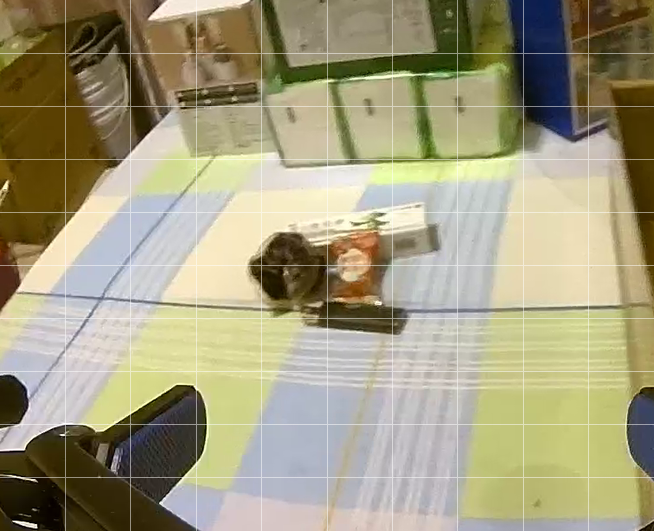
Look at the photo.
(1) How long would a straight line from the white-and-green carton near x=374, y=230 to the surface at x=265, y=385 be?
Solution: 15.7 centimeters
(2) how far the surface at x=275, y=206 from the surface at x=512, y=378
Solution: 32.3 centimeters
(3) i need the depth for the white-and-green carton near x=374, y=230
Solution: 53.1 centimeters
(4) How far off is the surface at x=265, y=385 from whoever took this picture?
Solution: 46.3 centimeters
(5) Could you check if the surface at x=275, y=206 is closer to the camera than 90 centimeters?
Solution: yes
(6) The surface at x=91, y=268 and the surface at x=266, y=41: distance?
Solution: 30.1 centimeters
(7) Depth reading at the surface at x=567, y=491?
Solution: 33.3 centimeters
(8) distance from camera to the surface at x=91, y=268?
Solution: 64.3 centimeters
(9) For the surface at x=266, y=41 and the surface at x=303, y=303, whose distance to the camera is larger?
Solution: the surface at x=266, y=41
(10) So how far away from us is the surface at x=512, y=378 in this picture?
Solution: 41.1 centimeters
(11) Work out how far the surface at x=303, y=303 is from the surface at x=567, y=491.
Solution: 26.0 centimeters
